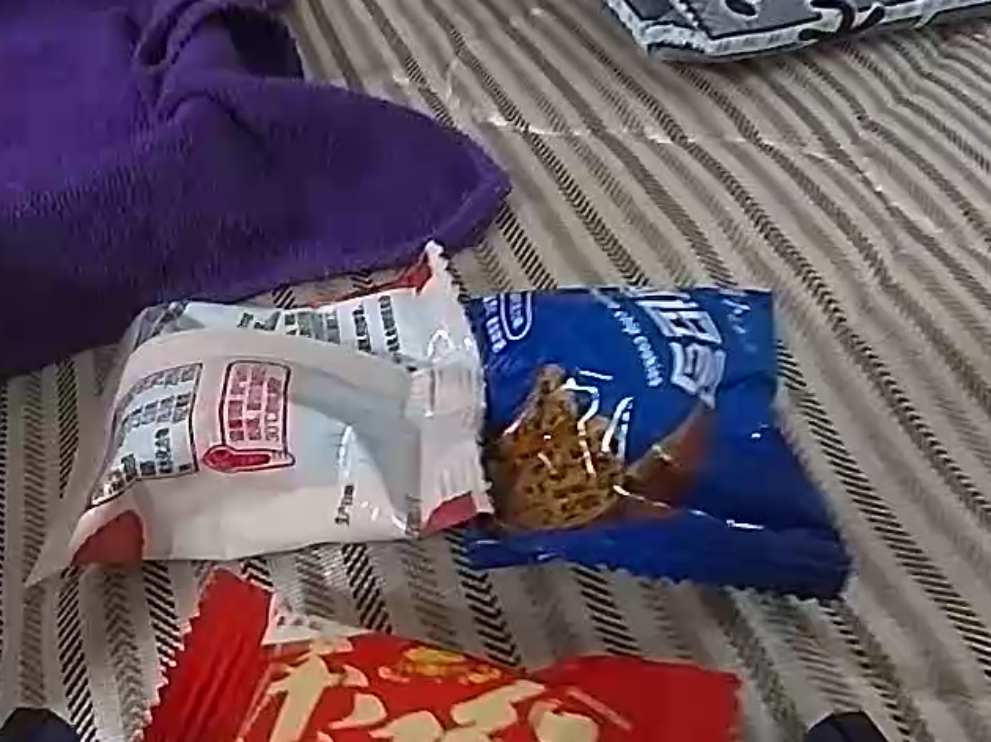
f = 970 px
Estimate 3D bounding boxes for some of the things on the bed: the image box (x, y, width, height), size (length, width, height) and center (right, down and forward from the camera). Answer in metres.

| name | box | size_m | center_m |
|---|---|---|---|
| white snack package | [28, 245, 461, 341] | [0.066, 0.057, 0.023] | [-0.036, 0.006, 0.151] |

